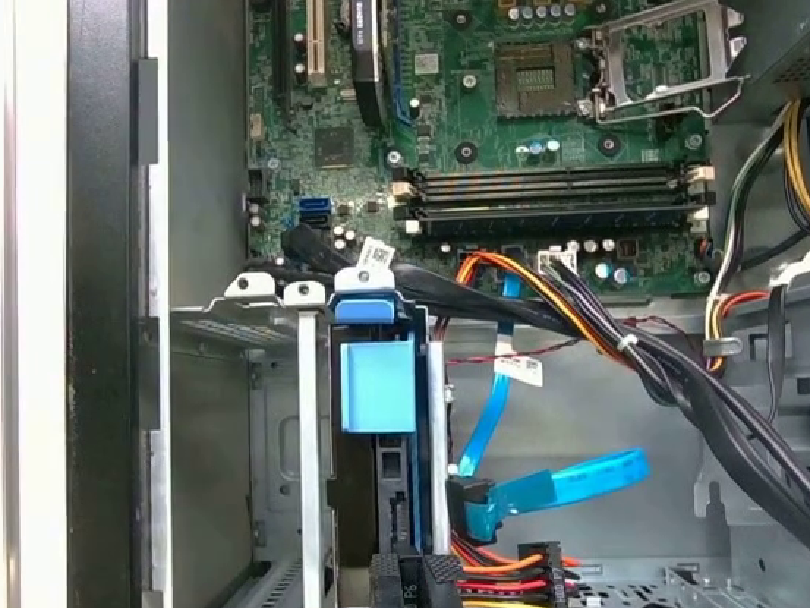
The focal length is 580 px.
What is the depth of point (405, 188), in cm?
29.3
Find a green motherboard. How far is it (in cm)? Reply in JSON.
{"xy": [489, 76], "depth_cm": 31.2}
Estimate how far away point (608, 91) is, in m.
0.301
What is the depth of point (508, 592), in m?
0.170
